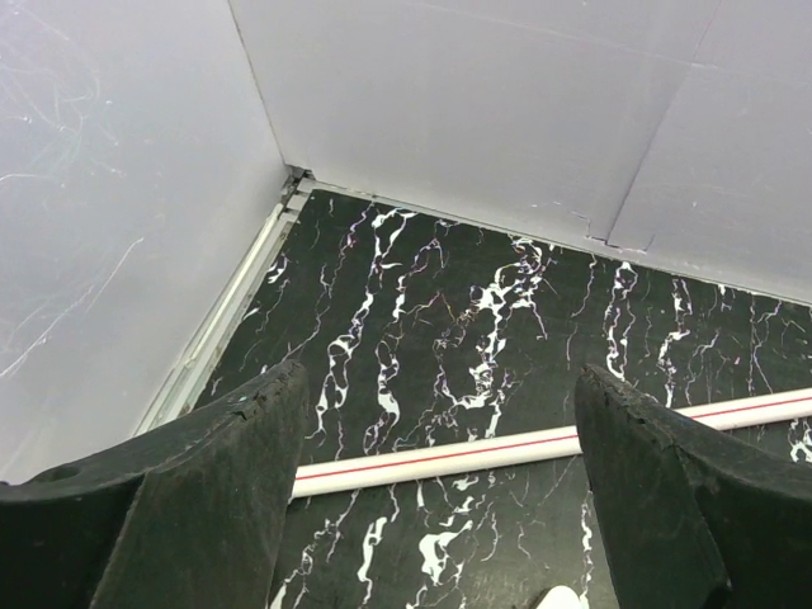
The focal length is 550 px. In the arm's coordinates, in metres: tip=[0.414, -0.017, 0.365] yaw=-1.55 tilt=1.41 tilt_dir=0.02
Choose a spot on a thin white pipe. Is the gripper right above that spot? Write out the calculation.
Thin white pipe: at (362, 472)
Where the gripper would land: (434, 547)
Error right in the picture ≈ -0.062 m
Error up in the picture ≈ 0.055 m
Picture right, in the arm's axes = (cos(yaw), sin(yaw)) = (cos(-1.55), sin(-1.55)) = (0.021, -1.000)
Picture up, in the arm's axes = (-sin(yaw), cos(yaw)) = (1.000, 0.021)
Move = error right · picture right + error up · picture up = -0.062 · (0.021, -1.000) + 0.055 · (1.000, 0.021) = (0.054, 0.063) m
New position = tip + move = (0.414, -0.017) + (0.054, 0.063) = (0.468, 0.046) m
Length of the move = √(0.054² + 0.063²) = 0.083 m
Lined up (within 0.02 m)? 0.083 ≥ 0.02, so no
